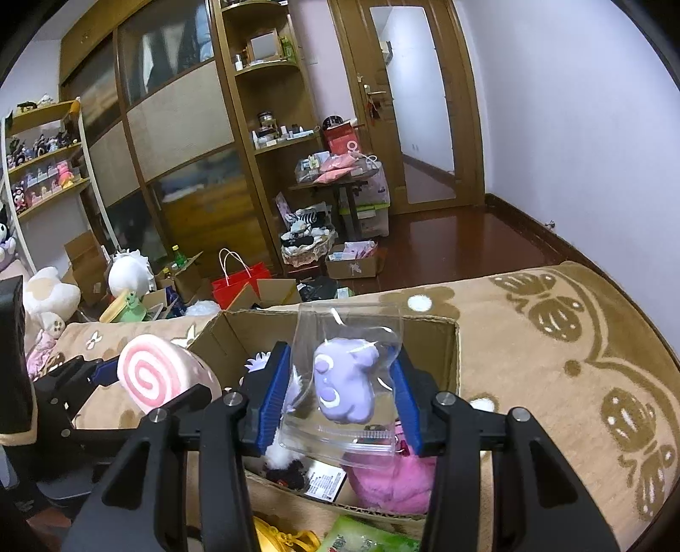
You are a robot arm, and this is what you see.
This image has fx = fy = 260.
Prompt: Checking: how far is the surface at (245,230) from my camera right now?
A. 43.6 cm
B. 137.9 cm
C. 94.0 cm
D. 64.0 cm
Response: B. 137.9 cm

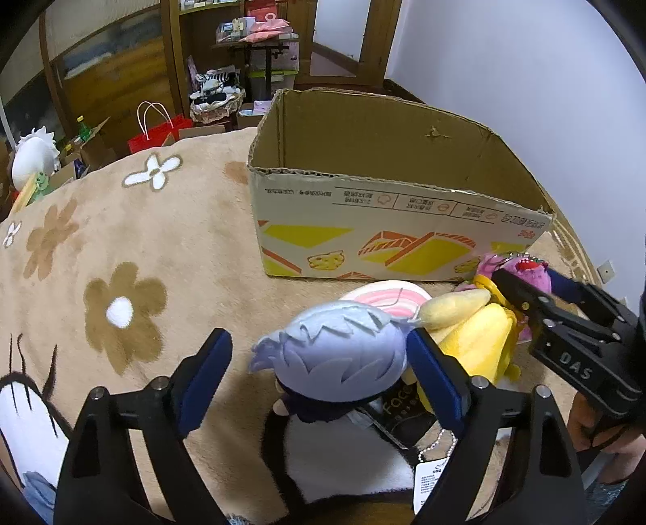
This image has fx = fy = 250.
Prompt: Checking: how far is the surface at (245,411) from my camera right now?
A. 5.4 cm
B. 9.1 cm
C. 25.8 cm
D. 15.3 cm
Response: D. 15.3 cm

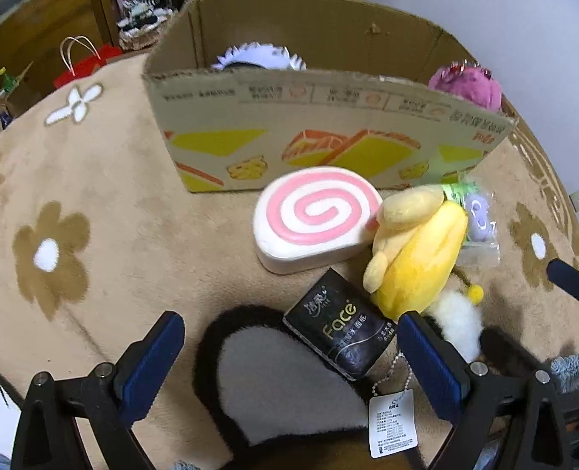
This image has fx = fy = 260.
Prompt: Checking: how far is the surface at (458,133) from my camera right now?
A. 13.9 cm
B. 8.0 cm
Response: A. 13.9 cm

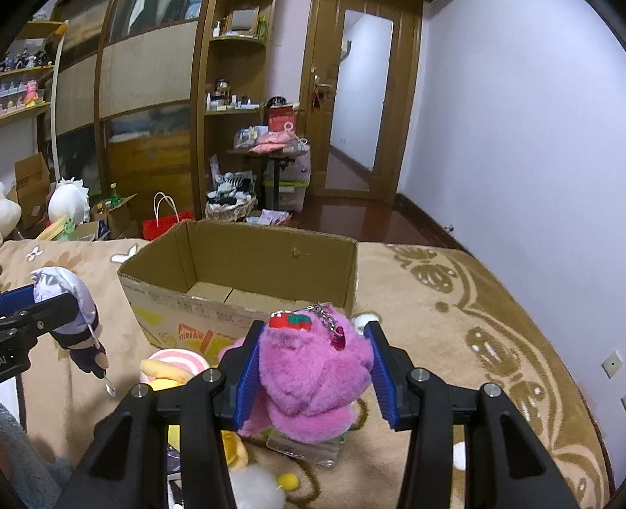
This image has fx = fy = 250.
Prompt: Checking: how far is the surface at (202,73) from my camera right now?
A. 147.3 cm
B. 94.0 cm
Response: B. 94.0 cm

